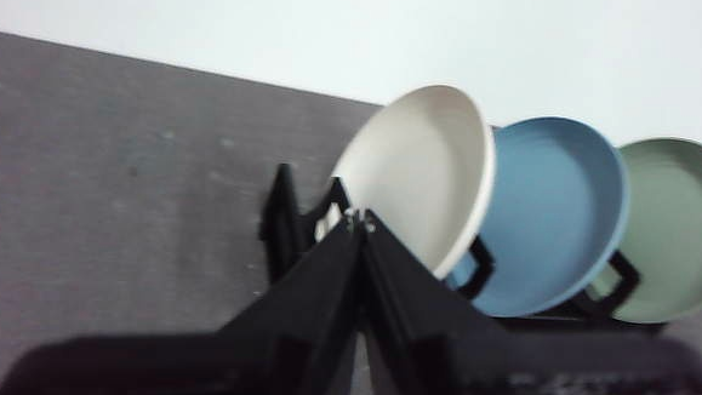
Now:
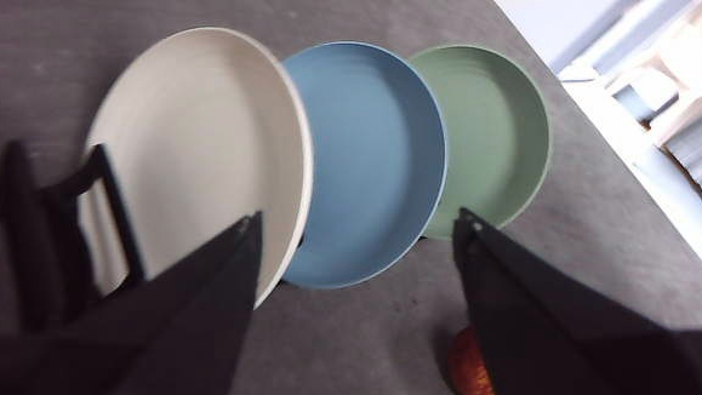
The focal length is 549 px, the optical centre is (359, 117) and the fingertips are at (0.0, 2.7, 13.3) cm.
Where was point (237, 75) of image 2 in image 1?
[440, 123]
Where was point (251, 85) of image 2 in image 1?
[450, 127]
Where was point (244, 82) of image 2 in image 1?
[444, 127]
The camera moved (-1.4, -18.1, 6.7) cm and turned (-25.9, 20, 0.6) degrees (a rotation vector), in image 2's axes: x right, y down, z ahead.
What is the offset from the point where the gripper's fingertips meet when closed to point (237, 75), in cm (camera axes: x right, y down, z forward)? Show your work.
Same point in image 1: (440, 123)
Lens distortion: small
With the camera's turn undone = (440, 123) rotated by (25.9, -20, -0.6) degrees = (240, -146)
Shift in y = -146 - 75 = -221 px
Pixels from centre = -146 - 117 = -263 px
Depth = (focal length * move down - pixels from centre * move ahead) / shift = (549 * (-18.1) - (-263) * 6.7) / (-221) = (-9936.9 - (-1762.1)) / (-221) = -8174.8 / (-221) = 37.0 cm
Right of the camera = (x - centre x) * depth / focal length = (237 - 359) * 37.0 / 549 = -8.2 cm
Down from the camera = (y - centre y) * depth / focal length = (75 - 117) * 37.0 / 549 = -2.8 cm
From the fingertips = (right, down, depth) - fingertips = (-8.2, -2.8, 37.0) - (0.0, 2.7, 13.3) = (-8.2, -5.5, 23.7) cm
Would closing now pinch that exact spot? no
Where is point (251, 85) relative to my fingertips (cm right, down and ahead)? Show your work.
Same point in image 1: (450, 127)
Lens distortion: small
With the camera's turn undone = (450, 127) rotated by (25.9, -20, -0.6) degrees = (251, -141)
Shift in y = -141 - 85 = -226 px
Pixels from centre = -141 - 117 = -258 px
Depth = (focal length * move down - pixels from centre * move ahead) / shift = (549 * (-18.1) - (-258) * 6.7) / (-226) = (-9936.9 - (-1728.6)) / (-226) = -8208.3 / (-226) = 36.3 cm
Right of the camera = (x - centre x) * depth / focal length = (251 - 359) * 36.3 / 549 = -7.1 cm
Down from the camera = (y - centre y) * depth / focal length = (85 - 117) * 36.3 / 549 = -2.1 cm
From the fingertips = (right, down, depth) - fingertips = (-7.1, -2.1, 36.3) - (0.0, 2.7, 13.3) = (-7.1, -4.8, 23.0) cm
Would closing now pinch that exact spot? no
